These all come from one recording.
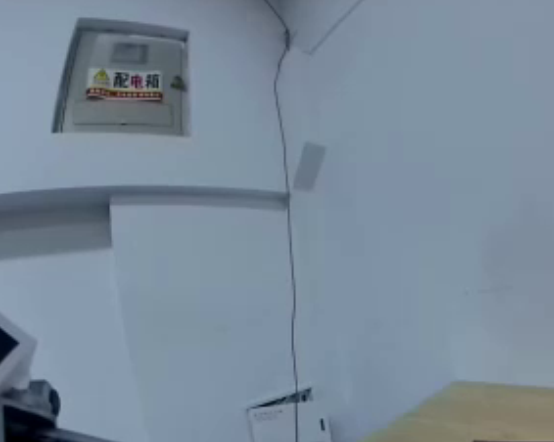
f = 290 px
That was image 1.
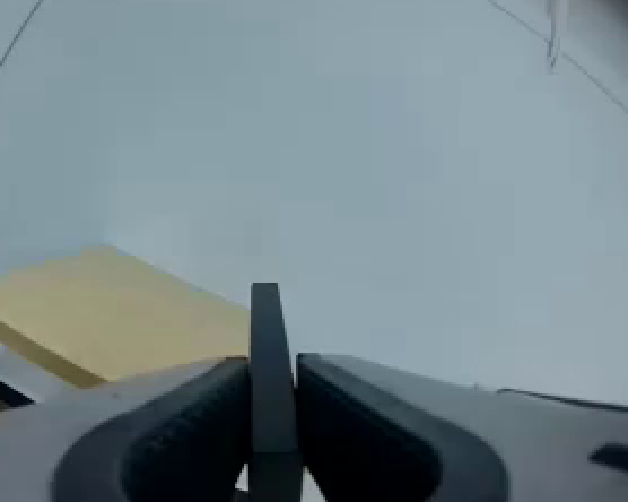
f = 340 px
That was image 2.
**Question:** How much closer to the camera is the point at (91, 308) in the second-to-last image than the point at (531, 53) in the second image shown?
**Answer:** 23.5 centimetres.

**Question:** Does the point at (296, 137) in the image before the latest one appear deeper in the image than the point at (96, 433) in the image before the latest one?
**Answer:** Yep.

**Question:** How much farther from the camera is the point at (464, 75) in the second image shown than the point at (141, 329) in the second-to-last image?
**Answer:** 21.9 centimetres.

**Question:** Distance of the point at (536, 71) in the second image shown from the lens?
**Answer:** 115.2 centimetres.

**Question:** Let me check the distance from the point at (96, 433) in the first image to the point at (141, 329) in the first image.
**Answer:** 39.6 centimetres.

